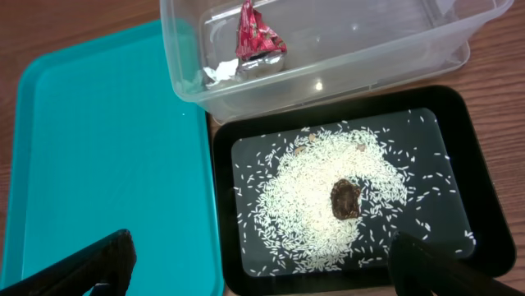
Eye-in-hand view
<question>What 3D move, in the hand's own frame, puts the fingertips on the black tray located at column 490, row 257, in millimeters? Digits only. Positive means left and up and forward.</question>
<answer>[-223, -133, 118]</answer>
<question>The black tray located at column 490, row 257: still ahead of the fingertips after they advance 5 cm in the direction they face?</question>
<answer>Yes.</answer>
